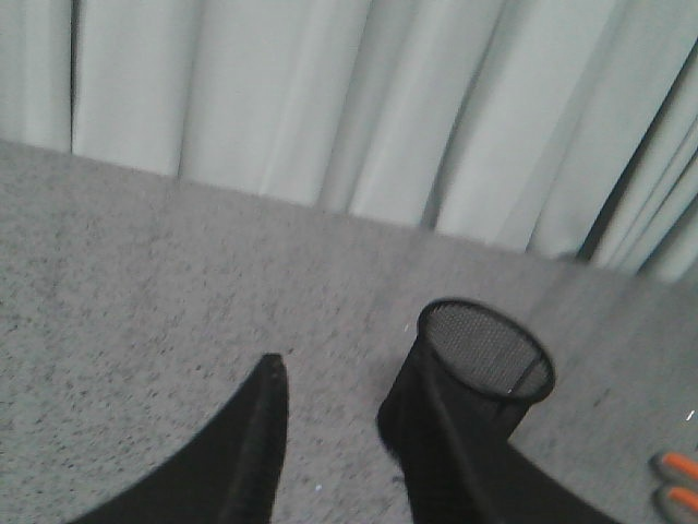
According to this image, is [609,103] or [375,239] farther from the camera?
[609,103]

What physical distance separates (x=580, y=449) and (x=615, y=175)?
39.6 centimetres

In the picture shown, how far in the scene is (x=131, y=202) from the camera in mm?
512

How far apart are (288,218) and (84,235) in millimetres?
198

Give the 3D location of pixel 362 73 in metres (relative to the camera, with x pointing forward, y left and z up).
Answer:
(0.570, -0.014, 0.176)

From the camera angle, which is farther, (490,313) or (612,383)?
(612,383)

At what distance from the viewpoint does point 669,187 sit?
2.305 feet

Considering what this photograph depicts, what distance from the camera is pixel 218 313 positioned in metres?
0.425

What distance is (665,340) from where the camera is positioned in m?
0.603

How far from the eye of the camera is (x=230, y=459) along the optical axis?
2.89 inches

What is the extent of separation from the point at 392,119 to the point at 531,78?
0.502 feet

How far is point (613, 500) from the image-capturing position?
0.391 m

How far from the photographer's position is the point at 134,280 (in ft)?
1.404

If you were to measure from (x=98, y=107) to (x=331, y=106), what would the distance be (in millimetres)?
227

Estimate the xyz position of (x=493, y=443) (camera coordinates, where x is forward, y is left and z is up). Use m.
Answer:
(0.081, -0.021, -0.030)

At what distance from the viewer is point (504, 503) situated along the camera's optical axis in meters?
0.065

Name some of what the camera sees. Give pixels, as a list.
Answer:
- bin (480,366)

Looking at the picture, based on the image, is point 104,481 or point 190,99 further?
point 190,99
